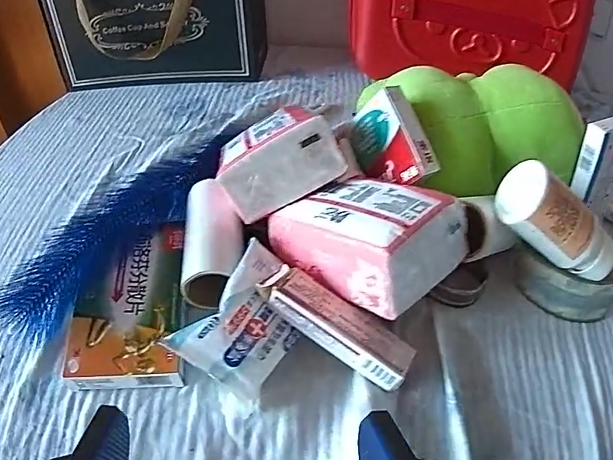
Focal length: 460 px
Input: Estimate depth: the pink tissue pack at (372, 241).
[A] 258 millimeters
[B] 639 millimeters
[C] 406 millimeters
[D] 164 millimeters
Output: A
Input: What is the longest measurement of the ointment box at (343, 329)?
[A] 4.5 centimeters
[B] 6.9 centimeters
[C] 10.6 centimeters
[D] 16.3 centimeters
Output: C
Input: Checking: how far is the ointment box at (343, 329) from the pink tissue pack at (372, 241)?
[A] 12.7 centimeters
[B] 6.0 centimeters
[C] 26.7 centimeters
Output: B
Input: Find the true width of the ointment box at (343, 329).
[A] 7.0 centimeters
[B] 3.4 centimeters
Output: B
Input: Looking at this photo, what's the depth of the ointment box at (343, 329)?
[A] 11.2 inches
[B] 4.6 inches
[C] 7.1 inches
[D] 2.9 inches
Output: A
